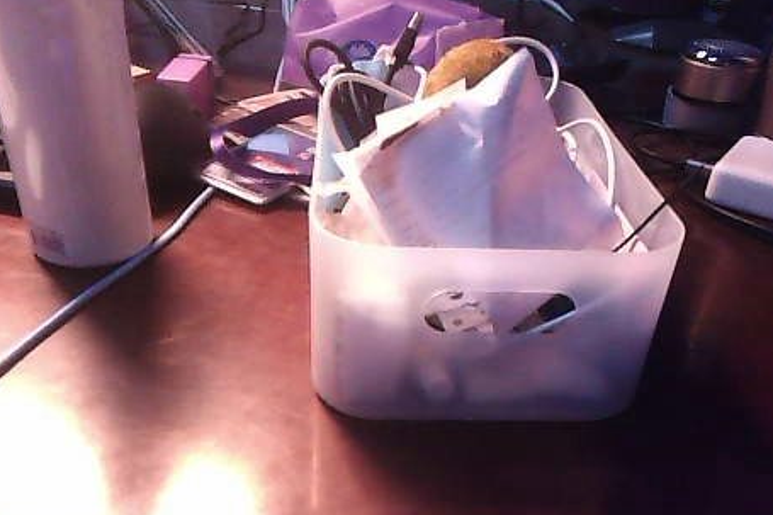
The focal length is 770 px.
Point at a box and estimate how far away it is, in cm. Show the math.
Pixel: (427, 332)
Endpoints: (311, 260), (647, 347)
Size in pixels = √((647 − 311)² + (347 − 260)²) = 347 px
True size ≈ 14.4 cm
Depth = focal length × true size ÷ size in pixels = 770 × 14.4 ÷ 347 = 32.0 cm
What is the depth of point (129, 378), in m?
0.347
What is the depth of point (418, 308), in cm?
30.0
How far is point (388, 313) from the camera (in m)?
0.300
